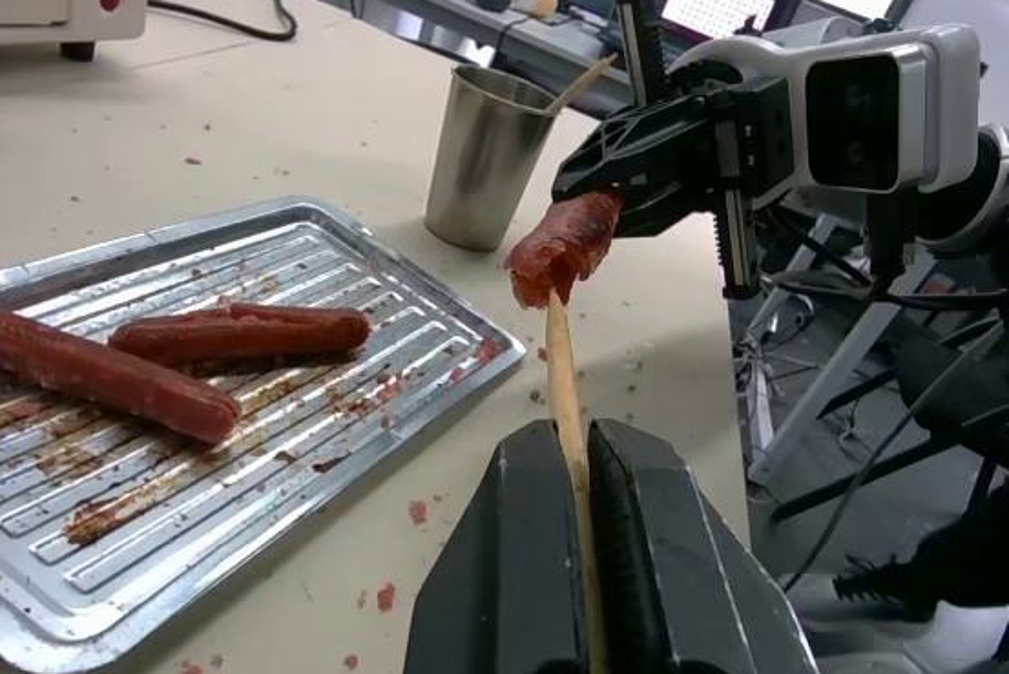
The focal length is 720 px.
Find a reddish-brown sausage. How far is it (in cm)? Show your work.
Location: (46, 357)
Edges: (76, 395), (94, 343)
Size in the image = sqrt((94 - 76)**2 + (395 - 343)**2) = 55 px
True size ~ 1.7 cm
Depth = focal length * true size / size in the image = 720 * 1.7 / 55 = 22.3 cm
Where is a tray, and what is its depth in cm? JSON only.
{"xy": [88, 521], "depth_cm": 18.8}
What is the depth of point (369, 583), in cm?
21.0
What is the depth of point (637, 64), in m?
0.26
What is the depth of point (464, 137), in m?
0.39
